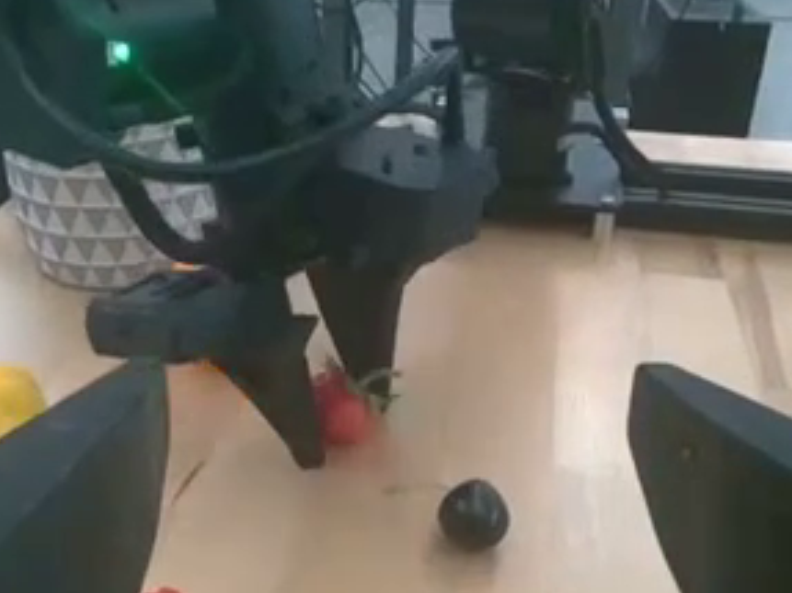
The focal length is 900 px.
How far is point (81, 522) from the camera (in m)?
0.076
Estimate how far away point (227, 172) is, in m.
0.294
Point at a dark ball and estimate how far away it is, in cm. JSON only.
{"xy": [476, 511], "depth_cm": 32.6}
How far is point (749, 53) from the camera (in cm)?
225.3
